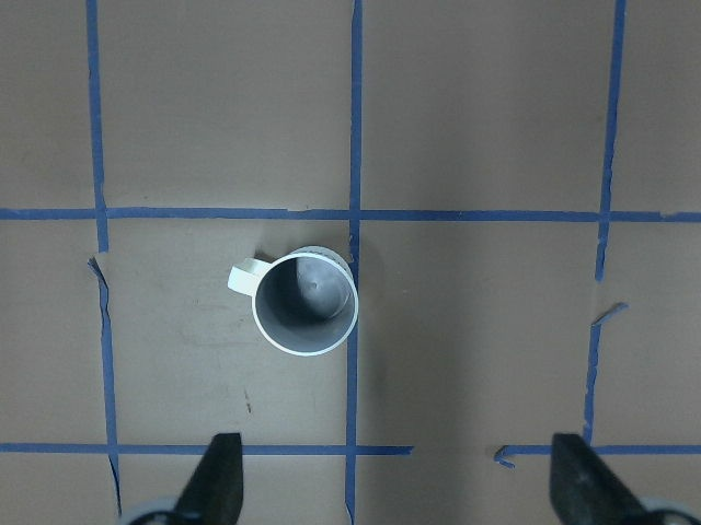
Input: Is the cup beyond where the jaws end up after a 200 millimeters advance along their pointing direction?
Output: Yes.
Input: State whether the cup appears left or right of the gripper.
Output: Left.
